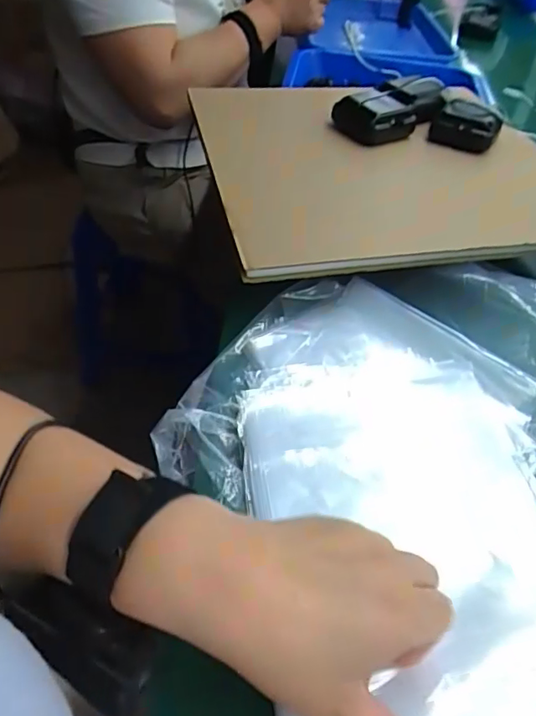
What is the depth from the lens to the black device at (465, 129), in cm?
58.2
